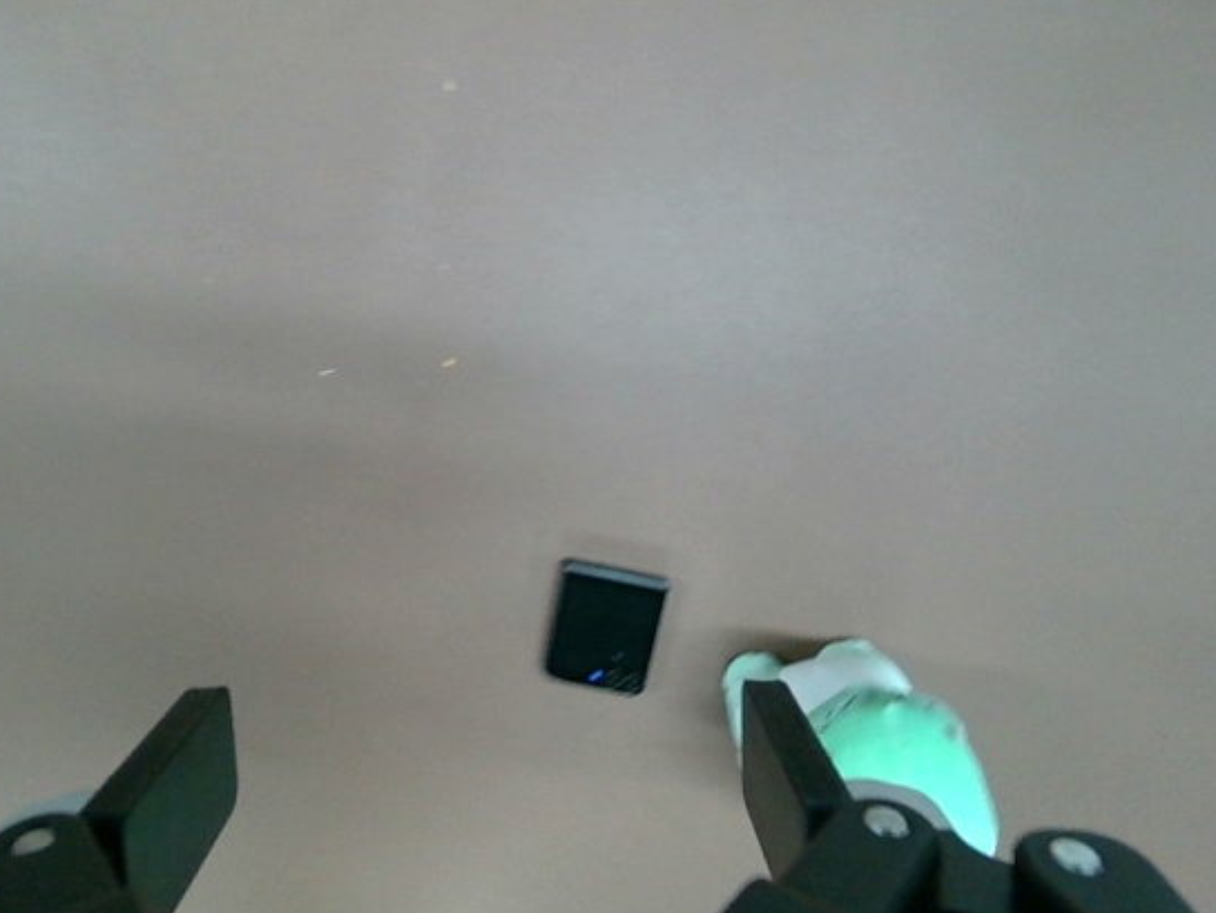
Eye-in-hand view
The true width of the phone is 7.0 cm.
